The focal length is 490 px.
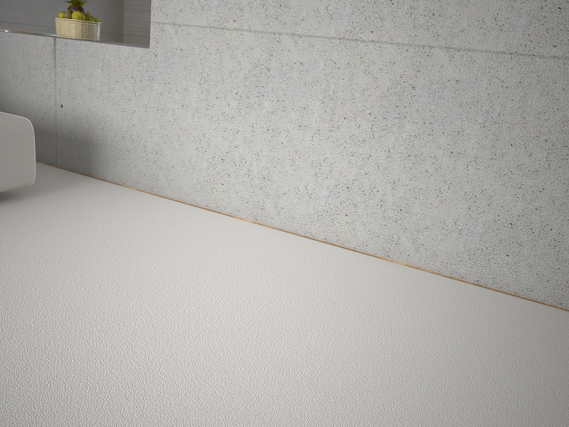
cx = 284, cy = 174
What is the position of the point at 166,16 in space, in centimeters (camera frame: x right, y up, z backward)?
(-77, 103, -323)

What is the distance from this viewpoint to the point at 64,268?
2.30 m

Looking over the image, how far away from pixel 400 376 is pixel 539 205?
3.90 ft

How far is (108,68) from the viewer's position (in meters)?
3.54

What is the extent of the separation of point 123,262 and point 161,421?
3.65ft

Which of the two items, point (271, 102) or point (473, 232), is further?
point (271, 102)

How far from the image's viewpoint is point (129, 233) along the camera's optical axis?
2.79 meters

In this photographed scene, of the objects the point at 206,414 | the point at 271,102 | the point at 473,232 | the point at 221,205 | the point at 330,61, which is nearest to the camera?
the point at 206,414

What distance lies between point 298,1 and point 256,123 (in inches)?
29.8

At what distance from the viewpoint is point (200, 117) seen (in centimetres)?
324

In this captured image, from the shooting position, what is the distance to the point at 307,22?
2.79m

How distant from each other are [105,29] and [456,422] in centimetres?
836

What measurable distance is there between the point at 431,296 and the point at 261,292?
842 millimetres

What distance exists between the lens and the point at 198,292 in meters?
2.21

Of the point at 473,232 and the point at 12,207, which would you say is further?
the point at 12,207

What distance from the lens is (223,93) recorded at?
10.3 feet

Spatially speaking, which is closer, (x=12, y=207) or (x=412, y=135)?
(x=412, y=135)

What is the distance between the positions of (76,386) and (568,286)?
2218 millimetres

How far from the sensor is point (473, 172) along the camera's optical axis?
251 cm

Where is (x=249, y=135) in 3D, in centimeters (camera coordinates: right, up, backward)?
(-22, 24, -309)

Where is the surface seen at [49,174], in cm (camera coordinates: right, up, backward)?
(-180, 0, -376)

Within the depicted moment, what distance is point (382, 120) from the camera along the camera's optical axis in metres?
2.69

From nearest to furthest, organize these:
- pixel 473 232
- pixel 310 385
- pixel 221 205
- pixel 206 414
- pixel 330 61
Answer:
pixel 206 414
pixel 310 385
pixel 473 232
pixel 330 61
pixel 221 205
